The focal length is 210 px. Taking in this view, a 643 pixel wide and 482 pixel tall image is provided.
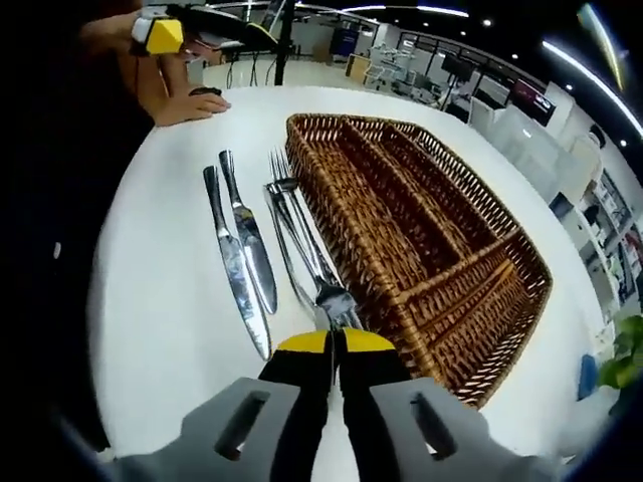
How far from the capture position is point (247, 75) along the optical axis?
115.27 inches

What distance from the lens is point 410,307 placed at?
16.1cm

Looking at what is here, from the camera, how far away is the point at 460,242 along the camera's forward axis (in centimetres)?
22.0

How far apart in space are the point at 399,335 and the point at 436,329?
0.066m

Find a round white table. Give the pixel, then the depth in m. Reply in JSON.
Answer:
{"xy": [161, 301], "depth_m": 0.121}

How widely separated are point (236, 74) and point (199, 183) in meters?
4.475

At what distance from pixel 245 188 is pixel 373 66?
417.7 centimetres

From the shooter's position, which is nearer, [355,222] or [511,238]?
[355,222]

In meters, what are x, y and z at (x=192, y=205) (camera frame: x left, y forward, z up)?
(0.149, 0.185, 0.031)

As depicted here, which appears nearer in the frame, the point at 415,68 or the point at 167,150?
the point at 167,150

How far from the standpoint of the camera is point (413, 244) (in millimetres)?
199

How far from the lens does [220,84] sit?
2511 millimetres

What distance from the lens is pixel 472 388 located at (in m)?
0.100

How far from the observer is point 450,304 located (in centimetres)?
16.8

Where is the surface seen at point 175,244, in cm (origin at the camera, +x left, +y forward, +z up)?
(14.7, 15.5, -0.9)

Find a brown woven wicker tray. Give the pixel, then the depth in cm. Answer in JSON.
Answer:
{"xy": [458, 271], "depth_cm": 14.4}

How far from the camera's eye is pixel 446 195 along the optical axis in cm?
24.1

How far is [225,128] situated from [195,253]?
0.252m

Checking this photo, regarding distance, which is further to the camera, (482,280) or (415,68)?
(415,68)
